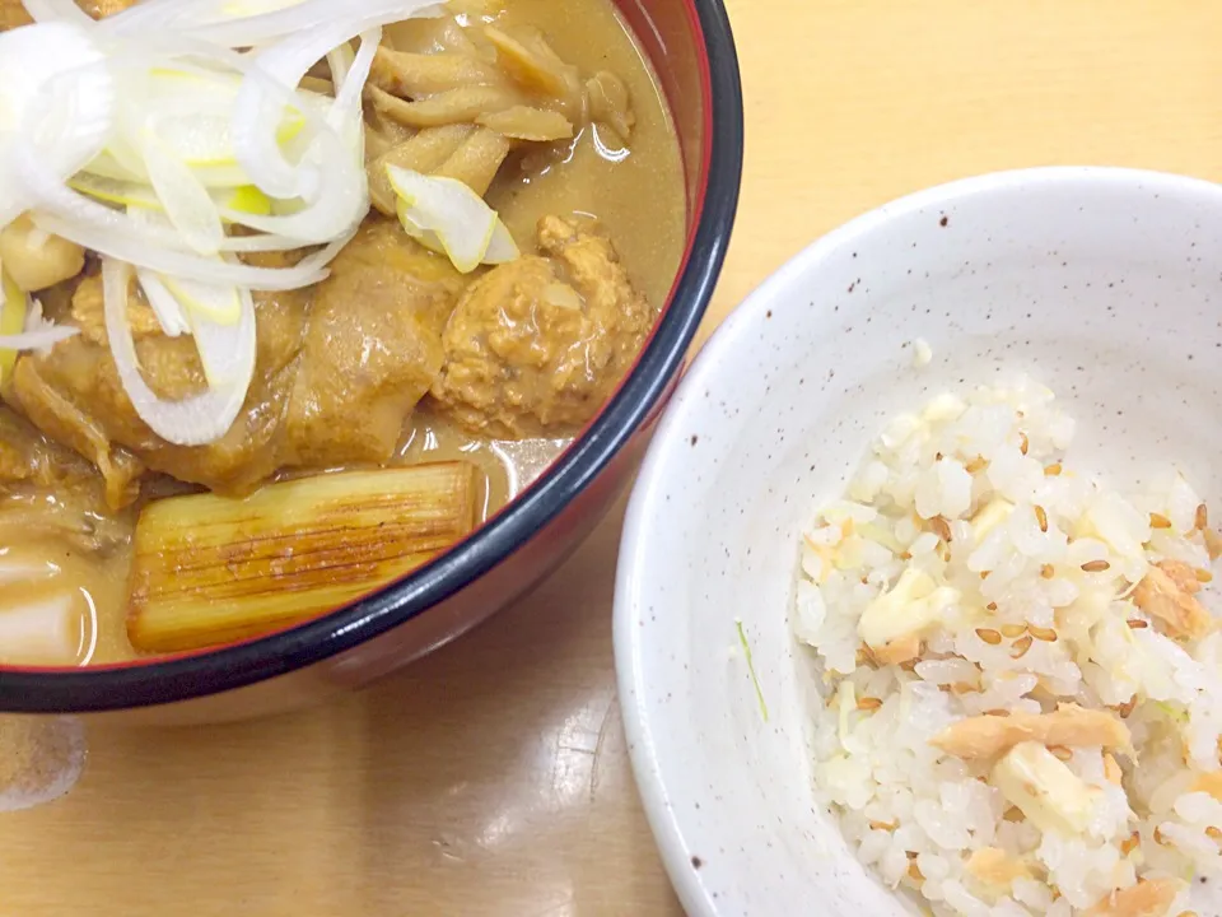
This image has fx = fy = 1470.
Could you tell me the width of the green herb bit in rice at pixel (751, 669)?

about 0.1 cm

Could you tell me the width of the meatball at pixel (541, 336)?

about 3.1 cm

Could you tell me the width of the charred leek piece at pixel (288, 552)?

about 1.7 cm

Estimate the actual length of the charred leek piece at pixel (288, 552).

about 4.7 cm

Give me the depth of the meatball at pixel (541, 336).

about 19.7 cm

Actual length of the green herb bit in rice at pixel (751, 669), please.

about 1.3 cm

